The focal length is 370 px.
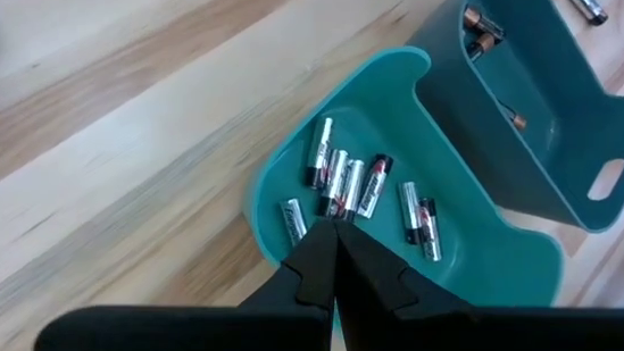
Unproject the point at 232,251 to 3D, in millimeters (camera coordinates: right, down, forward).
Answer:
(-52, 50, 240)

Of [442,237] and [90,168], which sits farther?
[442,237]

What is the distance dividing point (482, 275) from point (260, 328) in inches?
11.73

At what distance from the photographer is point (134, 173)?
0.216m

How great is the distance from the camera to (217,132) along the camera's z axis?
237 millimetres

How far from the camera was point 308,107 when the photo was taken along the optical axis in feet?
0.868

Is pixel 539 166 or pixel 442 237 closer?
pixel 539 166

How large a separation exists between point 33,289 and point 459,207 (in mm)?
285

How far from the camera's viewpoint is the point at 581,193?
12.33 inches

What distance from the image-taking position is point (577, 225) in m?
0.264

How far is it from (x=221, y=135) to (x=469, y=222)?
201 millimetres

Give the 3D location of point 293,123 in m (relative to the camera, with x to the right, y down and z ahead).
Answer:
(-0.013, -0.037, 0.260)

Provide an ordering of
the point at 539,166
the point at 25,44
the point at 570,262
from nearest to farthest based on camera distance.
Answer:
the point at 25,44 → the point at 539,166 → the point at 570,262

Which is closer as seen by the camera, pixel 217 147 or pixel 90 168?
pixel 90 168

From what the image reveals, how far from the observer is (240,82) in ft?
0.800

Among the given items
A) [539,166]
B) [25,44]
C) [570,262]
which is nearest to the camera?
[25,44]

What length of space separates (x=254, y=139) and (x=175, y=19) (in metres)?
0.089

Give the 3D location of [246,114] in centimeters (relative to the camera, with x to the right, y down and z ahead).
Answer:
(-4.4, -4.1, 24.5)

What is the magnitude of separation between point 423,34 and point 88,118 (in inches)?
9.02

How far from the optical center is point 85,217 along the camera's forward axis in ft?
0.672

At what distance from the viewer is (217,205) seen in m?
0.236

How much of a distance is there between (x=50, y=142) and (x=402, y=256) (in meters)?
0.249

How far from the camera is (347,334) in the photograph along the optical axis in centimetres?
8.5
